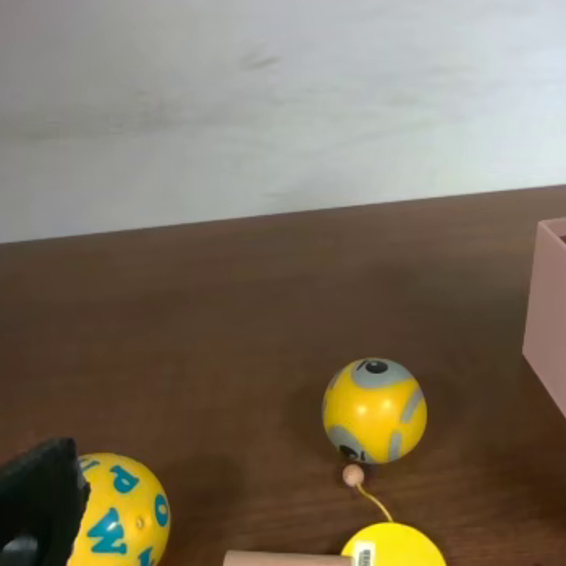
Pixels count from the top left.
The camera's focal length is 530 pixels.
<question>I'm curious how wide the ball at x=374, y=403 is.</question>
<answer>about 5.6cm</answer>
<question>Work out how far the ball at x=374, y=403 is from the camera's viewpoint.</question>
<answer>about 27.0cm</answer>
